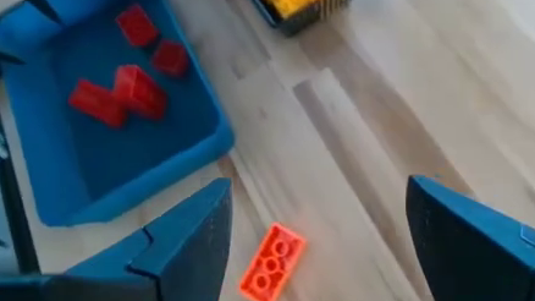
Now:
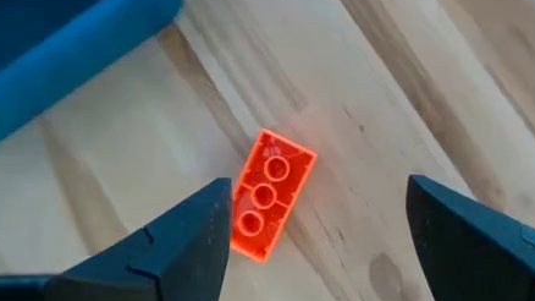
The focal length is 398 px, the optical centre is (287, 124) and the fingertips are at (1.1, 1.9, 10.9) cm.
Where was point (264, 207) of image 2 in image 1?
[270, 272]
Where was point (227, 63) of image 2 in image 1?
[257, 180]
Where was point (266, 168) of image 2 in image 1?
[274, 247]
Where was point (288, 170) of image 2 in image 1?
[288, 249]
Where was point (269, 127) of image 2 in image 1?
[278, 222]
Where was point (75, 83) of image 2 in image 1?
[164, 185]
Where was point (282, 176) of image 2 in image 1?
[284, 253]
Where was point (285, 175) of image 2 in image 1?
[285, 252]
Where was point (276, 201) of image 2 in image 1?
[278, 270]
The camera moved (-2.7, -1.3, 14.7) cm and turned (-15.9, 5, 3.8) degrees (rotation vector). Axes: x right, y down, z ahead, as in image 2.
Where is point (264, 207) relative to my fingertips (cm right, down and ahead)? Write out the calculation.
Same point in image 1: (270, 272)
Lens distortion: small
Corrected for the turn = (270, 272) rotated by (15.9, -5, -3.8) degrees = (243, 158)
Shift in y = 158 − 207 = -49 px
Pixels from centre = 158 − 124 = 34 px
Depth = (focal length × move down − pixels from centre × move ahead) / shift = (398 × (-1.3) − 34 × 14.7) / (-49) = (-517.4 − 499.8) / (-49) = -1017.2 / (-49) = 20.8 cm
Right of the camera = (x − centre x) × depth / focal length = (264 − 287) × 20.8 / 398 = -1.2 cm
Down from the camera = (y − centre y) × depth / focal length = (207 − 124) × 20.8 / 398 = 4.3 cm
Offset = (right, down, depth) − fingertips = (-1.2, 4.3, 20.8) − (1.1, 1.9, 10.9) = (-2.3, 2.4, 9.9) cm
Between the fingers? no
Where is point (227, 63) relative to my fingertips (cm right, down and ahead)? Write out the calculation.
Same point in image 1: (257, 180)
Lens distortion: small
Corrected for the turn = (257, 180) rotated by (15.9, -5, -3.8) degrees = (222, 72)
Shift in y = 72 − 63 = 9 px, too small to triangulate
Depth ≈ 23.6 cm
Right of the camera = (x − centre x) × depth / focal length = (227 − 287) × 23.6 / 398 = -3.6 cm
Down from the camera = (y − centre y) × depth / focal length = (63 − 124) × 23.6 / 398 = -3.6 cm
Offset = (right, down, depth) − fingertips = (-3.6, -3.6, 23.6) − (1.1, 1.9, 10.9) = (-4.7, -5.5, 12.7) cm
Between the fingers? no
